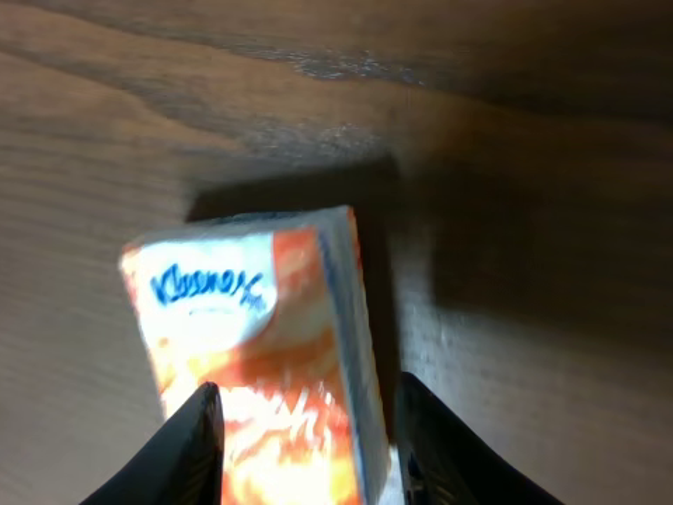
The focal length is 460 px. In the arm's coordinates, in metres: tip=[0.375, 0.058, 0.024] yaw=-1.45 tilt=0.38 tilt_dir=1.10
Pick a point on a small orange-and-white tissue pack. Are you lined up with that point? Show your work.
Small orange-and-white tissue pack: pixel (247, 285)
Going straight down, the gripper lands at: (303, 406)
Gap right in the image ≈ -0.013 m
Gap up in the image ≈ 0.027 m
Image right, in the arm's axes = (cos(yaw), sin(yaw)) = (cos(-1.45), sin(-1.45)) = (0.121, -0.993)
Image up, in the arm's axes = (-sin(yaw), cos(yaw)) = (0.993, 0.121)
Move = gap right × image right + gap up × image up = -0.013 × (0.121, -0.993) + 0.027 × (0.993, 0.121) = (0.025, 0.016) m
New position = tip + move = (0.375, 0.058) + (0.025, 0.016) = (0.400, 0.074) m
Length of the move = √(0.025² + 0.016²) = 0.030 m
Lined up (within 0.02 m)? 0.030 ≥ 0.02, so no
